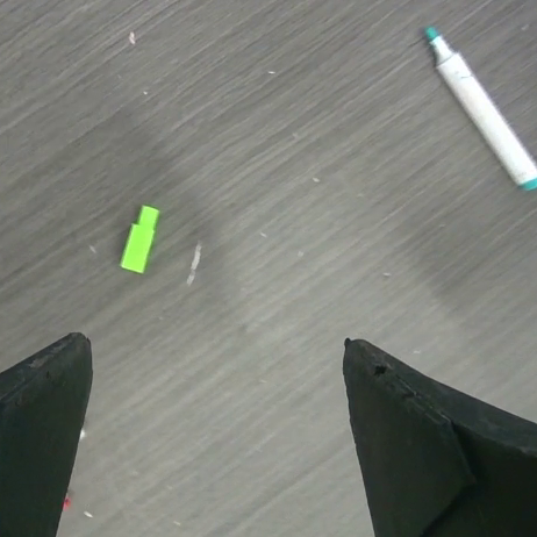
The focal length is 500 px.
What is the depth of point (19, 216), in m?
0.265
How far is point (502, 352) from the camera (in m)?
0.315
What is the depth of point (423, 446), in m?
0.088
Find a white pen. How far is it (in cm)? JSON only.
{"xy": [451, 66], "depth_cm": 27.8}
